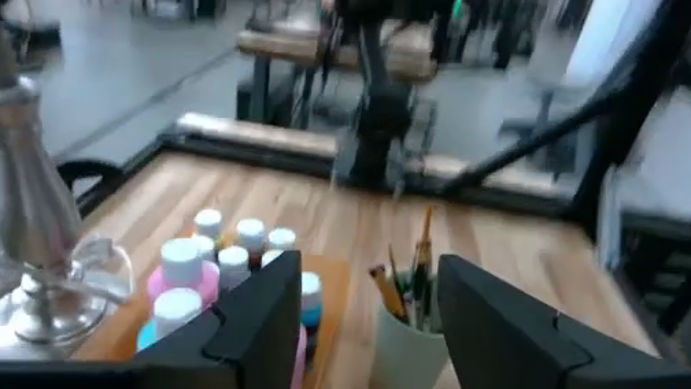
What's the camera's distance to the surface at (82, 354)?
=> Approximately 1.2 ft
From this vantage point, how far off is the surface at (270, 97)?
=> Approximately 6.4 ft
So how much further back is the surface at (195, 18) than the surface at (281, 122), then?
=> Approximately 10.3 ft
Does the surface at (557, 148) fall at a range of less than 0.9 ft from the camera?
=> Nope
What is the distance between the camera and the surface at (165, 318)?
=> Approximately 0.9 ft
